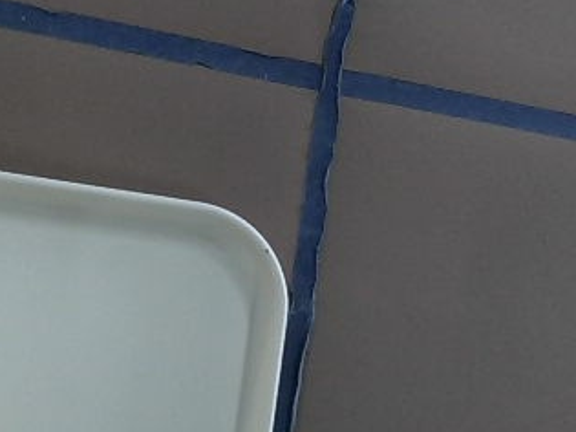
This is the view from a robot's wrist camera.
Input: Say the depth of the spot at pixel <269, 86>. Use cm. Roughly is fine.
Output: Approximately 31 centimetres
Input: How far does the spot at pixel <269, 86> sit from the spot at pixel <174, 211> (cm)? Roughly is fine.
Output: Approximately 6 centimetres
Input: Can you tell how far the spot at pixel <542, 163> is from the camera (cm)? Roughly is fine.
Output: Approximately 33 centimetres
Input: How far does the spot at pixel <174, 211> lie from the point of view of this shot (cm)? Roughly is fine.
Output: Approximately 29 centimetres
